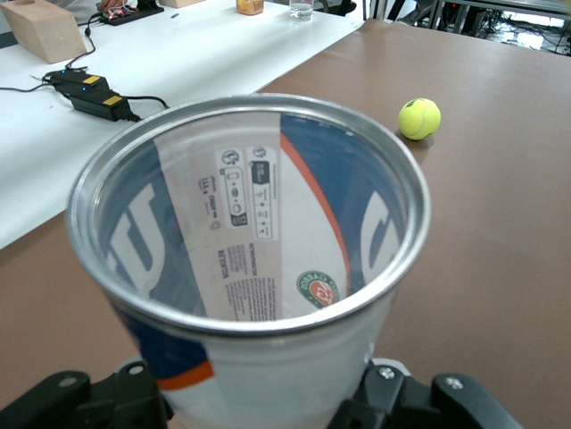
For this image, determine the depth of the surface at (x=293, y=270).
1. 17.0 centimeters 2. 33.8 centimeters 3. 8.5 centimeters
1

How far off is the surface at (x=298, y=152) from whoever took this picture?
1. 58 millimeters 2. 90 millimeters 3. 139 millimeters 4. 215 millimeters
3

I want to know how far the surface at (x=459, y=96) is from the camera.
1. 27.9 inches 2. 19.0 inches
1

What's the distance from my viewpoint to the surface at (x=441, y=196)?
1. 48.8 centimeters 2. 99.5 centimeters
1

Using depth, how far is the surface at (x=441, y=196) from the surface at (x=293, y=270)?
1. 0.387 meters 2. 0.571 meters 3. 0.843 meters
1

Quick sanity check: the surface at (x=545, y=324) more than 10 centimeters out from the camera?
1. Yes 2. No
1

